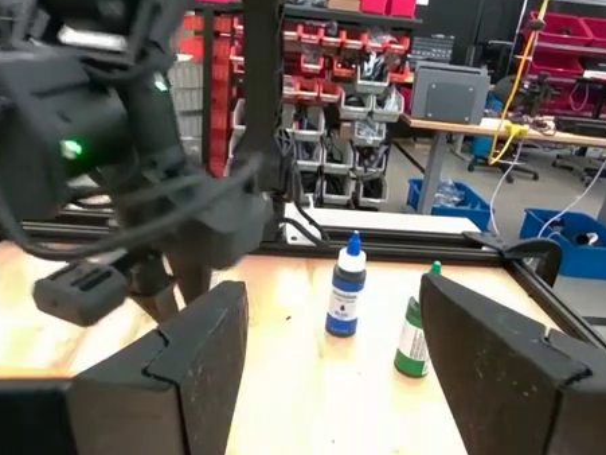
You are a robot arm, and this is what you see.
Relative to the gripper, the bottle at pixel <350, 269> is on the right.
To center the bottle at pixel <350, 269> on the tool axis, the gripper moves 4 centimeters right and 15 centimeters down.
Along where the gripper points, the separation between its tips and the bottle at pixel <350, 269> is 29 centimeters.
